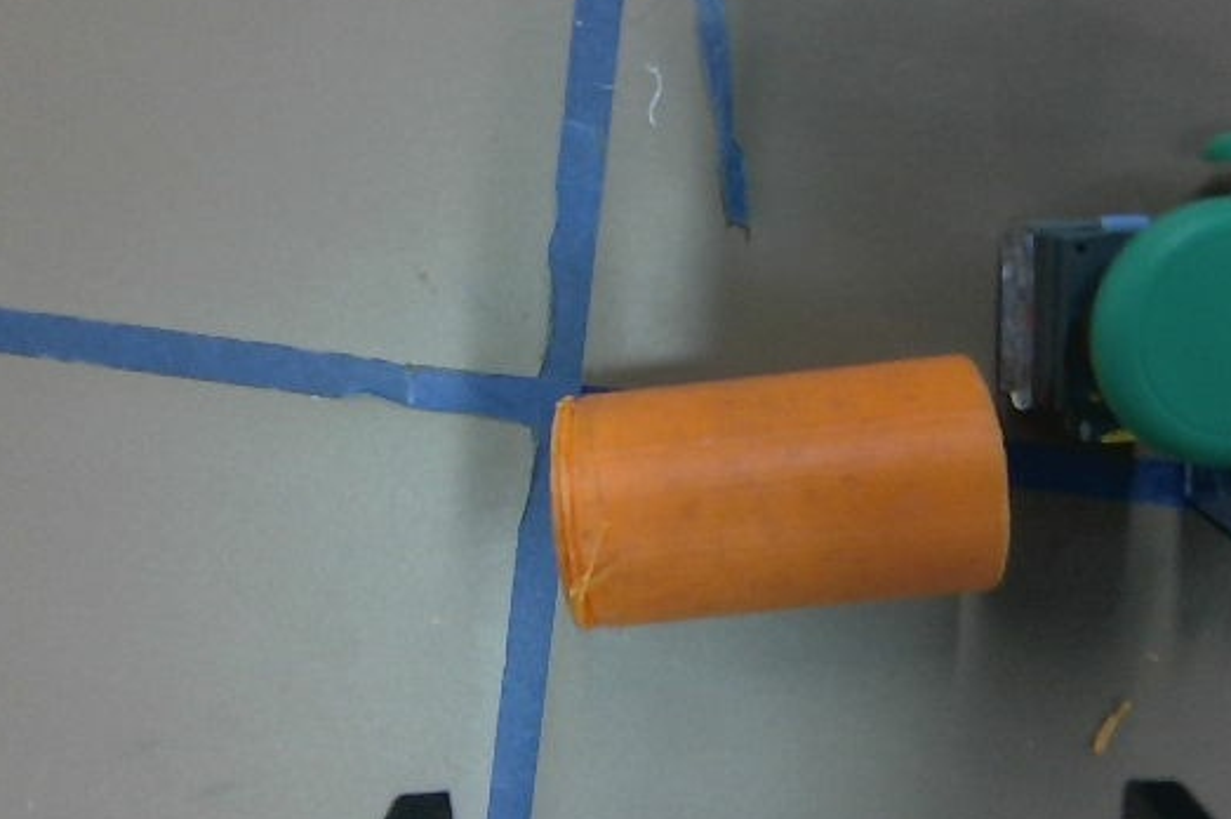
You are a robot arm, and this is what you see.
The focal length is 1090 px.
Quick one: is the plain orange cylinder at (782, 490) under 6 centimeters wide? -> yes
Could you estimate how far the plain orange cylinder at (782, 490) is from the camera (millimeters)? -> 194 millimeters.
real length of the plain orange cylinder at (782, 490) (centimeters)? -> I'd say 8.0 centimeters.
